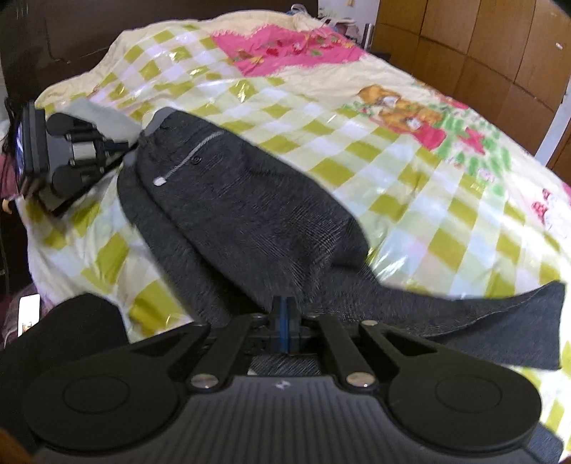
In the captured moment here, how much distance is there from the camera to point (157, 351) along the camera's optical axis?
0.225ft

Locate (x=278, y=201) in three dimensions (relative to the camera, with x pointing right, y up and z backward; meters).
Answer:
(-0.005, 0.047, -0.308)

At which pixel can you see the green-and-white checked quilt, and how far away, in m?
(392,171), 0.411 m

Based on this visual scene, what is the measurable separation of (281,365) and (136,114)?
56.9cm

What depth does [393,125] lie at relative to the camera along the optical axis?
543 millimetres

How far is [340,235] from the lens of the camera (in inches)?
10.95

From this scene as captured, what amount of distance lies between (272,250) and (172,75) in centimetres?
61.9

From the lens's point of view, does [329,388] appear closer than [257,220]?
Yes

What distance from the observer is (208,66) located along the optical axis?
0.60 m

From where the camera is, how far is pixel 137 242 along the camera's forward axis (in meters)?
0.28

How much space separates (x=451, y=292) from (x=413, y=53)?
2.14m

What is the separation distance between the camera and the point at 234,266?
264mm

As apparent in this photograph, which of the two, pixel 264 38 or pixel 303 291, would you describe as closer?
pixel 303 291

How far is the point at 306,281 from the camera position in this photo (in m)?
0.26

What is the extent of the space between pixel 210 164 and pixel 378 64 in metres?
1.03

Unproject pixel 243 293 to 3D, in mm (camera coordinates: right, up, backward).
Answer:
(-38, -51, -251)

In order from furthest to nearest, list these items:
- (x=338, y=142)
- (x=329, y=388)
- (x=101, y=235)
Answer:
(x=338, y=142) → (x=101, y=235) → (x=329, y=388)

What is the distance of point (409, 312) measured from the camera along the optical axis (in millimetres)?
248
